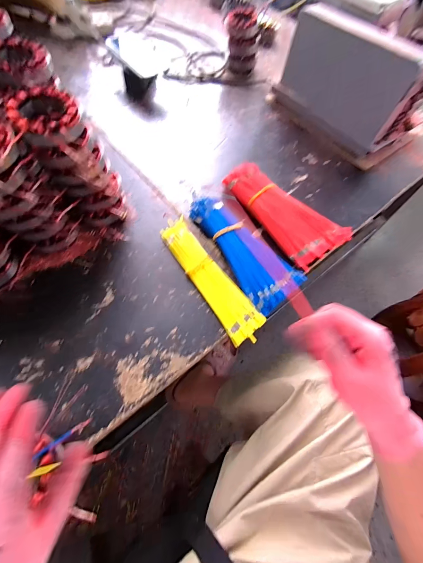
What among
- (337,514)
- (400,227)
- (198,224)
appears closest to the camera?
(337,514)

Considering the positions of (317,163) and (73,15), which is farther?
(73,15)

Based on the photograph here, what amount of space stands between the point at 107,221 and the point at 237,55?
67.4 centimetres

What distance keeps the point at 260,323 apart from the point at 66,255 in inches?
13.66

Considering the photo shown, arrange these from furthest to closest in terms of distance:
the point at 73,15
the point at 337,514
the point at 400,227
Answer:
1. the point at 400,227
2. the point at 73,15
3. the point at 337,514

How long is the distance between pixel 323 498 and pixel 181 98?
88.1 centimetres

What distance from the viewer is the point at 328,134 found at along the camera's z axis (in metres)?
0.692

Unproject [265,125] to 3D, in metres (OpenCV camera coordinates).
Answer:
(0.137, -0.400, 0.690)

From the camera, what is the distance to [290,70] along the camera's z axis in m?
0.672

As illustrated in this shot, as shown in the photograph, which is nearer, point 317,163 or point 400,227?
point 317,163

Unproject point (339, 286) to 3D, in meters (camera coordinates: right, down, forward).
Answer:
(0.525, 0.020, 1.107)

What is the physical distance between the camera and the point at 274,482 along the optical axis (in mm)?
390

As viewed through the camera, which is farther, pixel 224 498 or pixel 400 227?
pixel 400 227

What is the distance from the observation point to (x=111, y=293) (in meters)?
0.437

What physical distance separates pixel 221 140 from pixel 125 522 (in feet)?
3.398

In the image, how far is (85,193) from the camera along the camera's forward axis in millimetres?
432

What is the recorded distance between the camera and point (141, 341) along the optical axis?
40.2 centimetres

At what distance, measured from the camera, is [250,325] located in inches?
16.50

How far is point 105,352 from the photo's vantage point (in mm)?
389

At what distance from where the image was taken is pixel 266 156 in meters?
0.640

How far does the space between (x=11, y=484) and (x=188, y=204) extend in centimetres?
46.0

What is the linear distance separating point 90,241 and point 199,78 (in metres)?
0.609

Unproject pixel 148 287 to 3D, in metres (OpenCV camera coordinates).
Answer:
(-0.104, 0.011, 0.447)
